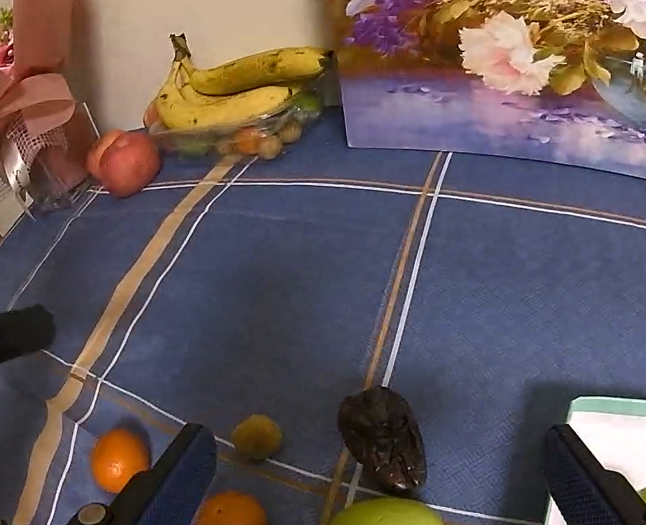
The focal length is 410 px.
(1) Tell me how far into the scene the small oranges at (232, 524) sits, measured from the camera. Report lengths in centimeters. No need to be exact. Just the number.
Solution: 16
(2) How far does the camera sit from pixel (467, 495) in centimeters? No need to be exact. Just the number.
Solution: 17
(3) Estimate the camera's range to pixel (381, 480). Report lengths in centimeters. No need to be exact. Just the number.
Solution: 17
